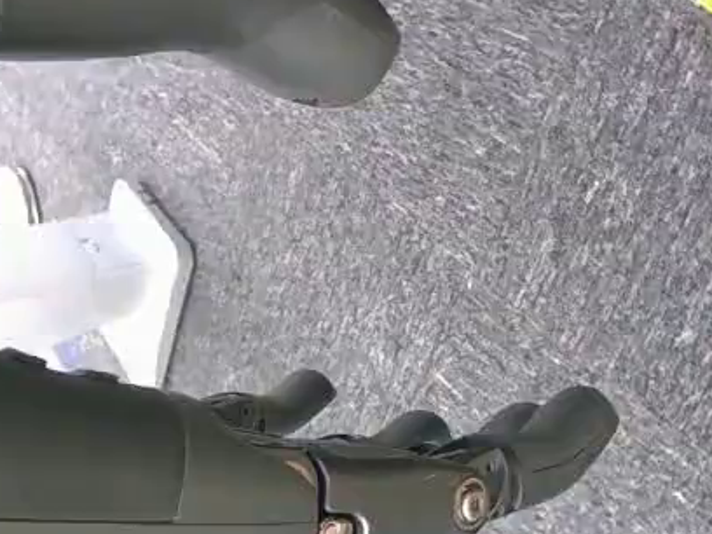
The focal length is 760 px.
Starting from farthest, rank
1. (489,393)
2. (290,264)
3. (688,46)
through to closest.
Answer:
(290,264) > (489,393) > (688,46)

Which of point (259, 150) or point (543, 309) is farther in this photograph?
point (259, 150)

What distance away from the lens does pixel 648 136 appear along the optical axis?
69.3 centimetres

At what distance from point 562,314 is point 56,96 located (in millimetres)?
1556

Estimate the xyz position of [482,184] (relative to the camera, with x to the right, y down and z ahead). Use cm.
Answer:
(14.6, -9.4, 86.0)

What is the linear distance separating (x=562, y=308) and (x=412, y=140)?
0.973ft

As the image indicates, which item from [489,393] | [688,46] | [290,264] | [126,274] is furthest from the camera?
[126,274]

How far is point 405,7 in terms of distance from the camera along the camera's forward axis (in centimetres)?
93.5

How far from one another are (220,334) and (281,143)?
1.265 feet

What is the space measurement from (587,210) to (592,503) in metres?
0.306

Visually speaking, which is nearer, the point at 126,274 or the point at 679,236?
the point at 679,236

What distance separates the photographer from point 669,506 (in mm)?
700

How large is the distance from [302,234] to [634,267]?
21.76 inches

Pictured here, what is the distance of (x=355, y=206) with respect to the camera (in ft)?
3.408

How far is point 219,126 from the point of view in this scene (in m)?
1.309

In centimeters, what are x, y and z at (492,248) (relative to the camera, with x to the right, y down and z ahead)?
(15.7, -2.0, 85.4)

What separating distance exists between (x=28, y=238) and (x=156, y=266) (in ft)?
0.801

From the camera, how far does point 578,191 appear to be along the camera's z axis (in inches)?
29.89

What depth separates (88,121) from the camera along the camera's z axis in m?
1.772

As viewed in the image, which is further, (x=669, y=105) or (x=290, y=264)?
(x=290, y=264)

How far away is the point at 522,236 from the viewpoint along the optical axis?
0.820m

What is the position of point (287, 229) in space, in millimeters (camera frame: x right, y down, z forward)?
(-104, -57, 1174)

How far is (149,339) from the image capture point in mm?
1482
